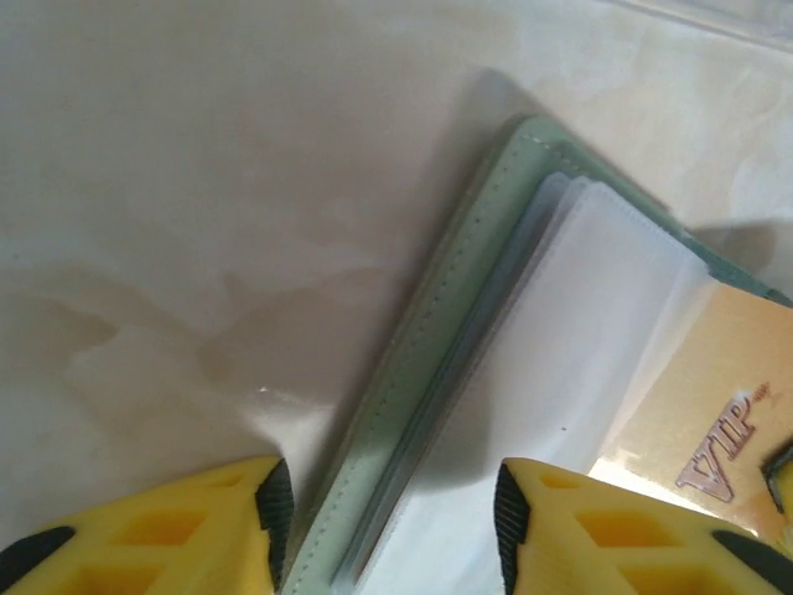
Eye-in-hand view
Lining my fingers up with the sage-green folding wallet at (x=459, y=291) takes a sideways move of 0.013 meters to the right.
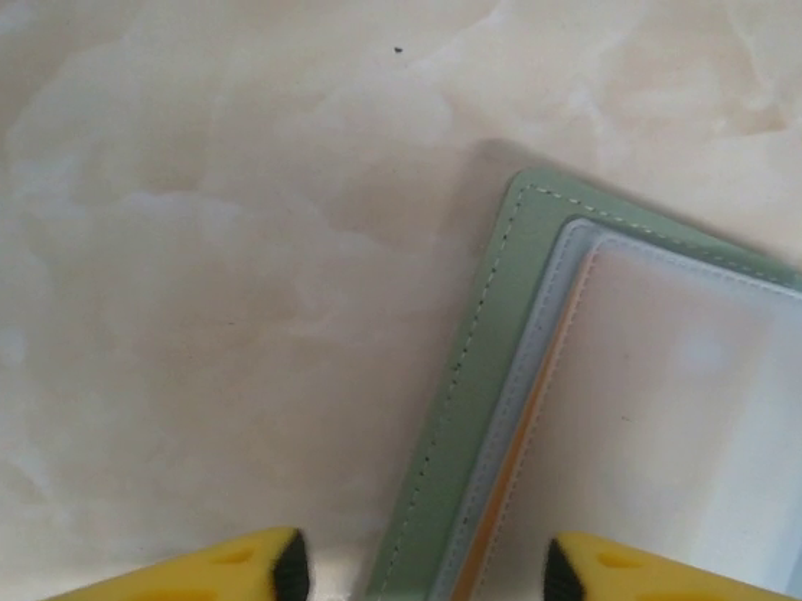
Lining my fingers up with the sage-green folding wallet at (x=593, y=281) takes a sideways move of 0.031 meters to the right.
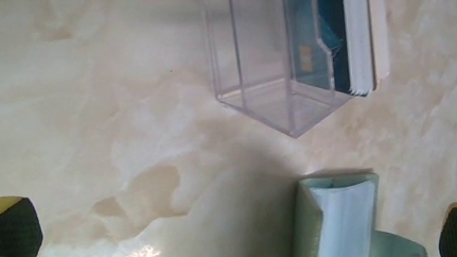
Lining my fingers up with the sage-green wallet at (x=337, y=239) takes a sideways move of 0.061 meters to the right.
